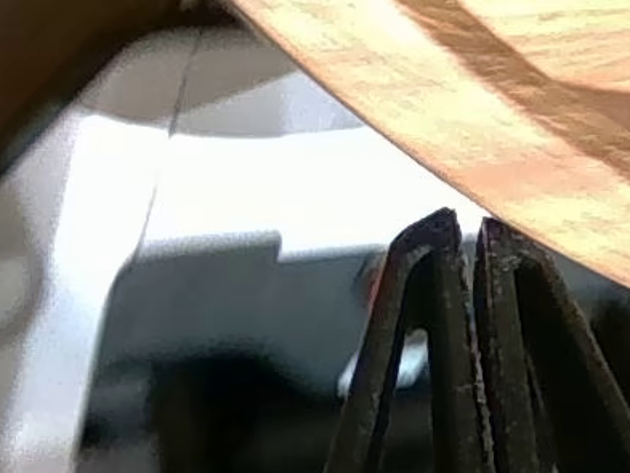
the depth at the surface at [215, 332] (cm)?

The surface at [215, 332] sits about 50.1 centimetres away.

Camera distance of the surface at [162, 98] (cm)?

46.6 centimetres, roughly.

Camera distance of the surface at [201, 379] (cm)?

Its depth is about 55.7 centimetres.

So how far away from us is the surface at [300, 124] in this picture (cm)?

The camera is 48.9 centimetres from the surface at [300, 124].

